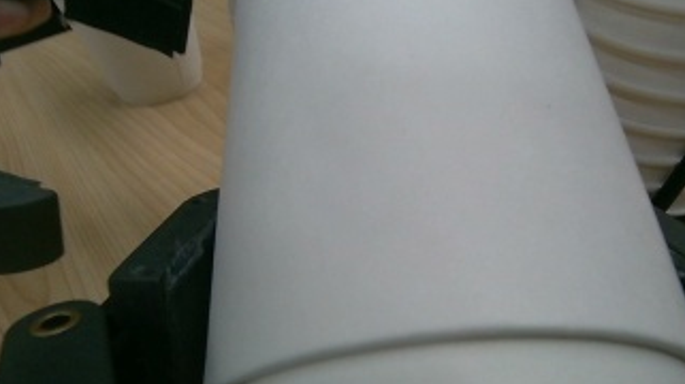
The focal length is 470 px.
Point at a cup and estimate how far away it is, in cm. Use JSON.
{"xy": [432, 169], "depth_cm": 5.6}
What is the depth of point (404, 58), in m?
0.062
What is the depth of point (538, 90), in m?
0.063
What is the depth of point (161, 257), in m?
0.068
